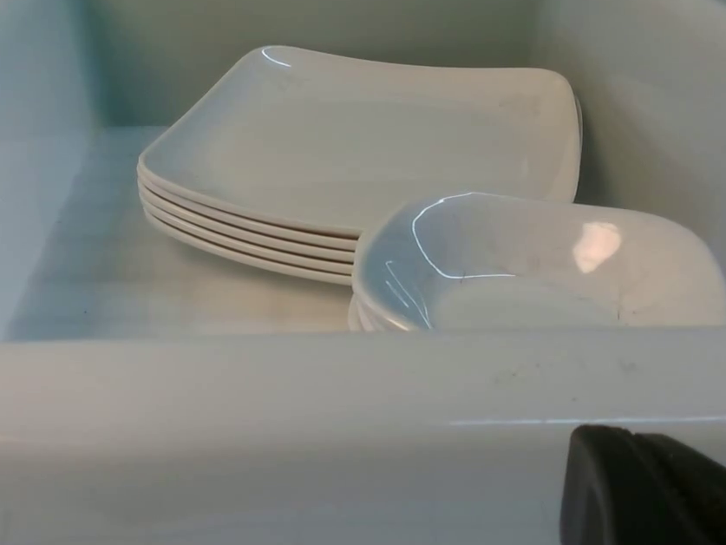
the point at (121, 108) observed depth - 0.589 meters
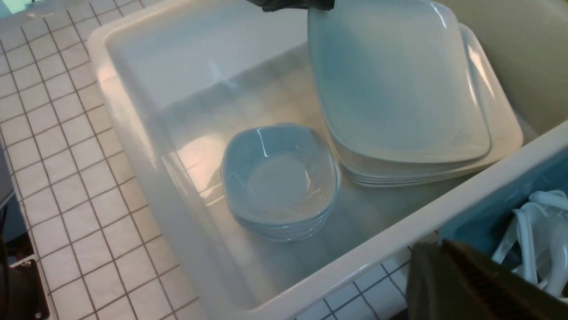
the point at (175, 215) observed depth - 0.373 meters
